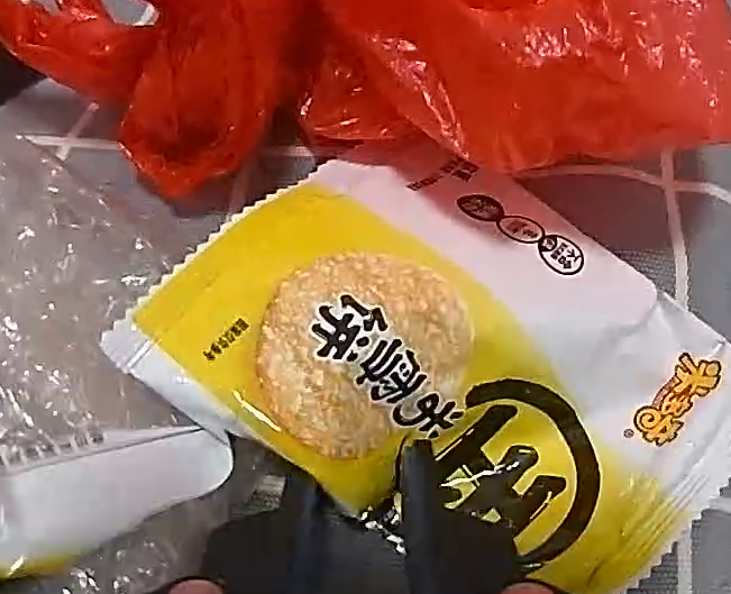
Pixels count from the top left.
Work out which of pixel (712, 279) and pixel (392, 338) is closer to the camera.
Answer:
Pixel (392, 338).
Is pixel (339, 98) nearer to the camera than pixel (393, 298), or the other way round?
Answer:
Pixel (393, 298).
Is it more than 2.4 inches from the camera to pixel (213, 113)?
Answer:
Yes.
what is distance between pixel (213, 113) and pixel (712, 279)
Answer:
4.6 inches.
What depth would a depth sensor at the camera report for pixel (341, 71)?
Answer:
5.4 inches.
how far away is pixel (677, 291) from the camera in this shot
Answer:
5.6 inches.
